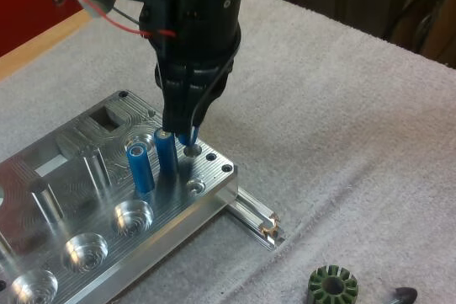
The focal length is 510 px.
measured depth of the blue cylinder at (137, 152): 45.0 centimetres
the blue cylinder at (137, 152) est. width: 1.8 centimetres
